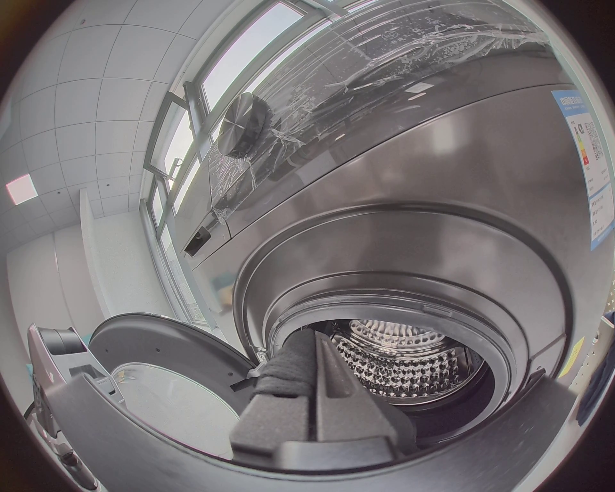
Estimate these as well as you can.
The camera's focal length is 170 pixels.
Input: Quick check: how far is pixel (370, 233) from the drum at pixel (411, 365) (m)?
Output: 0.51 m
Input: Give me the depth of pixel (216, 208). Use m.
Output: 0.17 m
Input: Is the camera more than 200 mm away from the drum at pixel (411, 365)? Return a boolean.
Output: True
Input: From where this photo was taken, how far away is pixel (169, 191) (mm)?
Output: 2108 mm
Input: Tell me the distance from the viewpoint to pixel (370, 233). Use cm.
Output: 11 cm
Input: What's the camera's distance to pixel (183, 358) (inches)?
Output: 8 in
